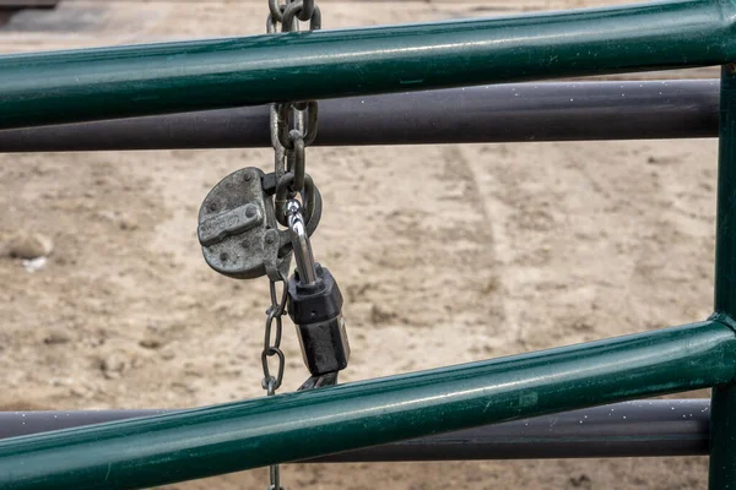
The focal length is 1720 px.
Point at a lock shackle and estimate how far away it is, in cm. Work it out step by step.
Position in the image: (301, 243)
Edge pixels: (291, 199), (309, 284)
Size in pixels = sqrt((309 - 291)^2 + (284 - 199)^2) = 87 px
Real size: about 6.3 cm
Distance = focal length * real size / size in pixels = 1720 * 6.3 / 87 = 124.6 cm
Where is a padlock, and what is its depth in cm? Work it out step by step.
Position in the image: (315, 304)
Edge pixels: (291, 200), (330, 371)
Size in pixels = sqrt((330 - 291)^2 + (371 - 200)^2) = 175 px
Real size: about 13.0 cm
Distance = focal length * real size / size in pixels = 1720 * 13.0 / 175 = 127.8 cm
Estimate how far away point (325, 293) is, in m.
1.264
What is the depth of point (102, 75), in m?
1.085
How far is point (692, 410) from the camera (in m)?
1.423
